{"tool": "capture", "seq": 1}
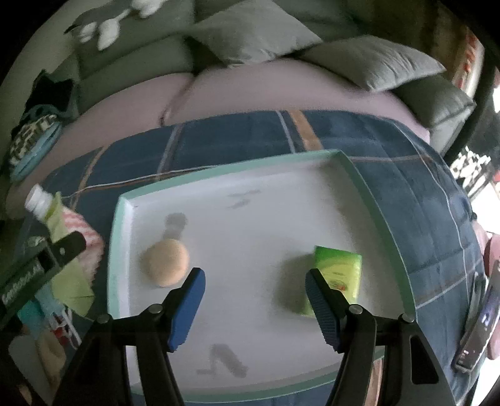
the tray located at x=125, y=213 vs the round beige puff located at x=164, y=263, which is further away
tray

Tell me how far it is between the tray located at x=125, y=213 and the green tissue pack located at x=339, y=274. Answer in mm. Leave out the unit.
257

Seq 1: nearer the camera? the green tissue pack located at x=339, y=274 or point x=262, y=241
green tissue pack located at x=339, y=274

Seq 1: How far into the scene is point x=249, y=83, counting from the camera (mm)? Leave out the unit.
416

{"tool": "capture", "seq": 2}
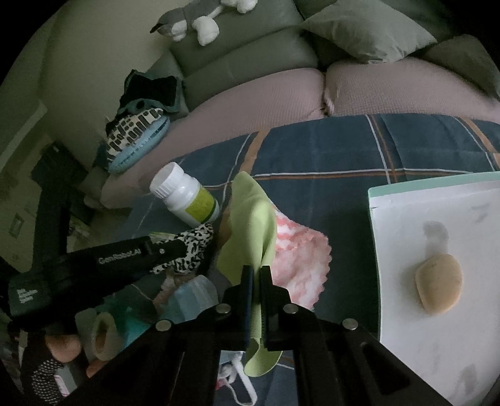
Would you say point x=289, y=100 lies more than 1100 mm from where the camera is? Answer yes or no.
No

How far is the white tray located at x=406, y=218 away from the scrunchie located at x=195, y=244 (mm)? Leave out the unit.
227

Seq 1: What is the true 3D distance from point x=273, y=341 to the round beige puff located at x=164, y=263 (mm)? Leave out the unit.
131

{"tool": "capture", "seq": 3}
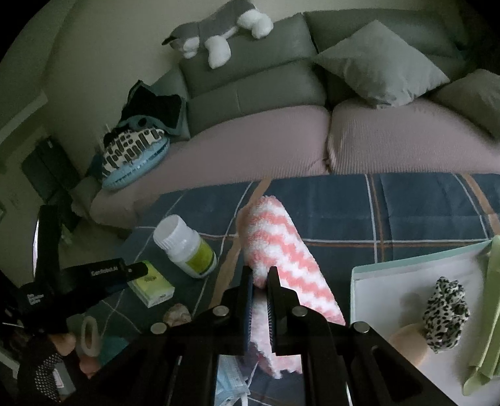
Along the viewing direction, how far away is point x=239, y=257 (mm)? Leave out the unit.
298

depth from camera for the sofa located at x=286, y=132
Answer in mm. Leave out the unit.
608

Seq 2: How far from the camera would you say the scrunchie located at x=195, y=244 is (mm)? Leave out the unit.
207

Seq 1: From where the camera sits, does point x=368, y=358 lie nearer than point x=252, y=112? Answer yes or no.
Yes

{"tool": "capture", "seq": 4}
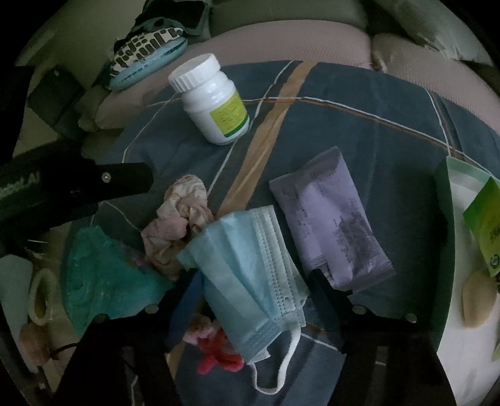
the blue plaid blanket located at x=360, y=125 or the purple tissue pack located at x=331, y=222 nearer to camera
purple tissue pack

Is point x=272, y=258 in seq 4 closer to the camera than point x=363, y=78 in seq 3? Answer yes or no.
Yes

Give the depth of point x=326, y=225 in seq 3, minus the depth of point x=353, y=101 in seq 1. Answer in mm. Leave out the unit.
-87

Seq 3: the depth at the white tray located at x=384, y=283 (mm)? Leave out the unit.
180

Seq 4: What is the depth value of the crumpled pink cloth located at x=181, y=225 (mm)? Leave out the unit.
149

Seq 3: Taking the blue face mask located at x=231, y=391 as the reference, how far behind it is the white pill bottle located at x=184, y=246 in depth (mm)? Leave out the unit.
126

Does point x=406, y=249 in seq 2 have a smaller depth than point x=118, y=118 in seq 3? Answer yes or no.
Yes

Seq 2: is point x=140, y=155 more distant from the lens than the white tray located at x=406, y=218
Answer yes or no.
Yes

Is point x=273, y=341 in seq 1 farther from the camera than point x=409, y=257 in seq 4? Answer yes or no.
Yes

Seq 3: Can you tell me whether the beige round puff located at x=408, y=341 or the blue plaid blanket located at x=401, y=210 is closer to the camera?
beige round puff

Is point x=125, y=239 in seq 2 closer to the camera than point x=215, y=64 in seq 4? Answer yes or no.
No

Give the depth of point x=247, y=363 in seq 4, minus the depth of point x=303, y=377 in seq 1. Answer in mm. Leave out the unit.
-37

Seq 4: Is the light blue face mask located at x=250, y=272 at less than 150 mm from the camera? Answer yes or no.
Yes

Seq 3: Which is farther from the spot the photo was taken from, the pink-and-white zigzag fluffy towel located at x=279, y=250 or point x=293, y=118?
point x=293, y=118

